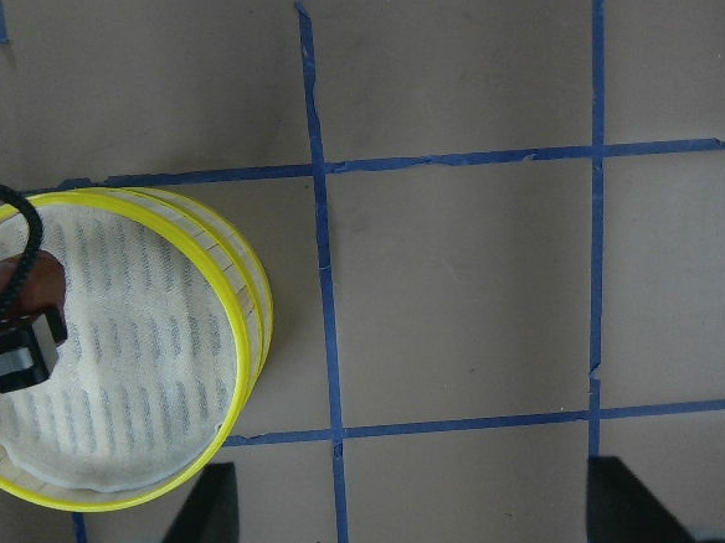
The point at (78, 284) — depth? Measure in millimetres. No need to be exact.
411 mm
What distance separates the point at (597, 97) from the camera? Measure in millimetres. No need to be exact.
481 mm
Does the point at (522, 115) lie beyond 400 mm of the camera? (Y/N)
Y
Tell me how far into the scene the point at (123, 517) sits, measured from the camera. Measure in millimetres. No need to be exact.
540 mm
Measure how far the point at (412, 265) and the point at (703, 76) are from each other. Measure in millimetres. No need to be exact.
291 mm
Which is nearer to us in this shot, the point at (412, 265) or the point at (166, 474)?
the point at (166, 474)
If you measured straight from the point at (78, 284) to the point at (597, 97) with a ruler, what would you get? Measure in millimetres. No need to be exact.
433 mm
